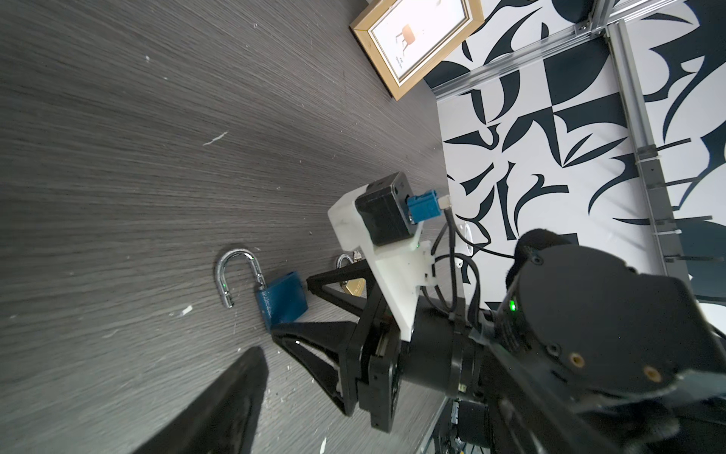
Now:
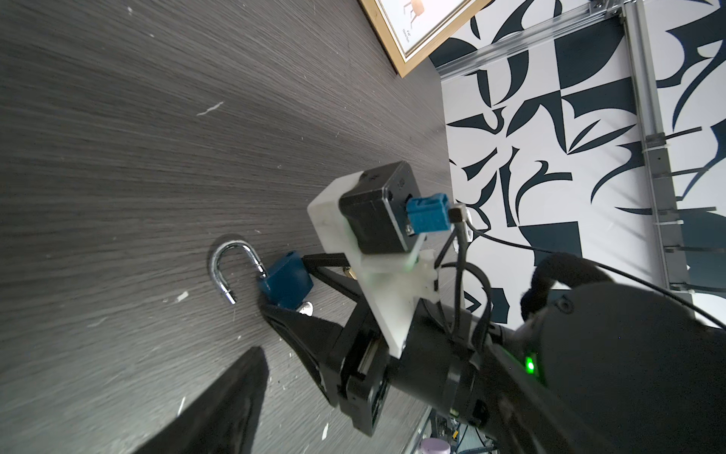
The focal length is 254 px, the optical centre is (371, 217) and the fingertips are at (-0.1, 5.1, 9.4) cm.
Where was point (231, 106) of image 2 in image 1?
[234, 135]
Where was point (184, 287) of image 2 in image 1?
[189, 301]
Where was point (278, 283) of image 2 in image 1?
[276, 300]
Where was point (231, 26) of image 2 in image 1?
[235, 65]
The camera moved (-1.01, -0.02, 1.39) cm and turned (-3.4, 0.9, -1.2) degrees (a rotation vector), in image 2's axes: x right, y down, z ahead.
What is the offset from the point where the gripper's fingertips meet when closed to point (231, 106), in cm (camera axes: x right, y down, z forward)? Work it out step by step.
In image 1: (234, 135)
Lens distortion: small
Corrected for the turn = (234, 135) rotated by (3.4, -0.9, 1.2) degrees = (228, 114)
Shift in y = 114 - 106 = 8 px, too small to triangulate
Depth by eye ≈ 18.8 cm
Right of the camera ≈ -10.4 cm
Down from the camera ≈ -7.7 cm
From the fingertips = (right, down, depth) - fingertips = (-10.4, -7.7, 18.8) - (-0.1, 5.1, 9.4) = (-10.3, -12.8, 9.4) cm
Would the fingertips close on that exact spot? no
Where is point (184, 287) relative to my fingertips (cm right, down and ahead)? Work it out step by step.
In image 1: (189, 301)
Lens distortion: small
Corrected for the turn = (189, 301) rotated by (3.4, -0.9, 1.2) degrees = (185, 282)
Shift in y = 282 - 287 = -5 px, too small to triangulate
Depth by eye ≈ 15.2 cm
Right of the camera ≈ -11.3 cm
Down from the camera ≈ 4.0 cm
From the fingertips = (right, down, depth) - fingertips = (-11.3, 4.0, 15.2) - (-0.1, 5.1, 9.4) = (-11.2, -1.1, 5.8) cm
Would the fingertips close on that exact spot? no
